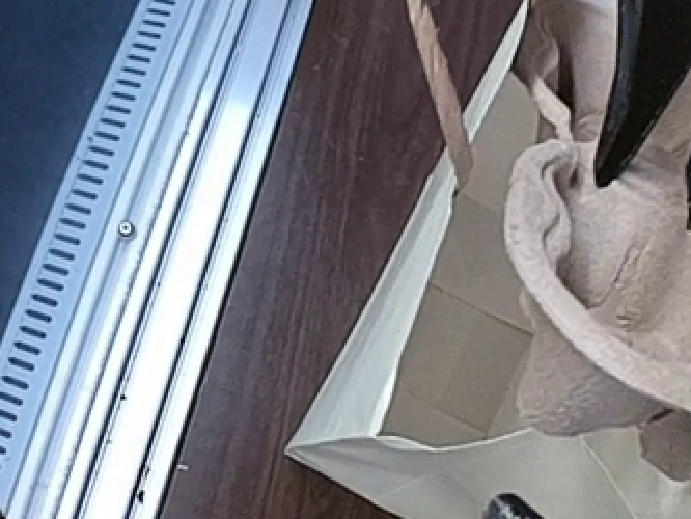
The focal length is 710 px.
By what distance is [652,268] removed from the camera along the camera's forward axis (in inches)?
8.14

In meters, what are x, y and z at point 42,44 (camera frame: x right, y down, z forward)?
(-0.224, -0.158, 0.472)

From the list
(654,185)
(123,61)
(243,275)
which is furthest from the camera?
(123,61)

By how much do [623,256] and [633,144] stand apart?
3.5 cm

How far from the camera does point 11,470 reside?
0.388 metres

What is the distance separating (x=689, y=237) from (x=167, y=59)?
39.0 centimetres

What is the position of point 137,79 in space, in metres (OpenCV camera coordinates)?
(-0.147, -0.127, 0.474)

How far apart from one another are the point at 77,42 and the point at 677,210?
43.1 centimetres

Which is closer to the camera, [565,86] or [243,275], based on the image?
[565,86]

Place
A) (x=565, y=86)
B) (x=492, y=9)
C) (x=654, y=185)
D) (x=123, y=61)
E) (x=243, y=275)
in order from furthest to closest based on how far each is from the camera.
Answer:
(x=492, y=9) > (x=123, y=61) > (x=243, y=275) > (x=565, y=86) > (x=654, y=185)

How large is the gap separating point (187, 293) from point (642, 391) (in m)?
0.340

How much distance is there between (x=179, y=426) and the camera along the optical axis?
1.358ft

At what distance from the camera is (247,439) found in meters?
0.418

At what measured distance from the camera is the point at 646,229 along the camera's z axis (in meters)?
0.203

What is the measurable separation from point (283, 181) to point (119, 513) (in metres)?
0.239

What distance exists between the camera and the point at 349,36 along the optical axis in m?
0.510

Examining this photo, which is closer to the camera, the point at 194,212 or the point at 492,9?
the point at 194,212

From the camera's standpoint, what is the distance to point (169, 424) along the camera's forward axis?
1.355ft

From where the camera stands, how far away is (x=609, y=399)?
0.502 ft

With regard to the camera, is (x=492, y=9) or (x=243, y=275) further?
(x=492, y=9)

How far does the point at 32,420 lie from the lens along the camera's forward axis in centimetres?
39.9

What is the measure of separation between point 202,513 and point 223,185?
212 mm

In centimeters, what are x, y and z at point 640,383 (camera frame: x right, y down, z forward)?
(6.1, 2.6, 13.7)
